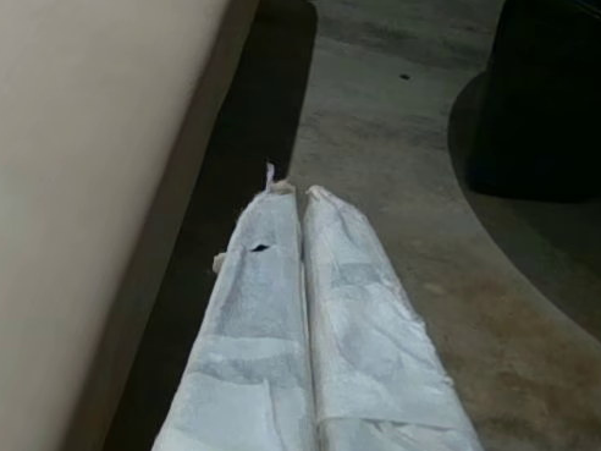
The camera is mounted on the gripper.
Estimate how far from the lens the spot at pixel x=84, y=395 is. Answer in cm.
The camera is 40.7 cm from the spot at pixel x=84, y=395.
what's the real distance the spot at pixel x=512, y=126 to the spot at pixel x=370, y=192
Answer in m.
approx 0.236 m
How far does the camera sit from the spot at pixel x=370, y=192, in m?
Roughly 1.293 m.
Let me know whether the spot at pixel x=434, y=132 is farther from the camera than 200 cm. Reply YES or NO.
NO
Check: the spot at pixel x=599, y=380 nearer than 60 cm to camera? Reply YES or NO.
NO
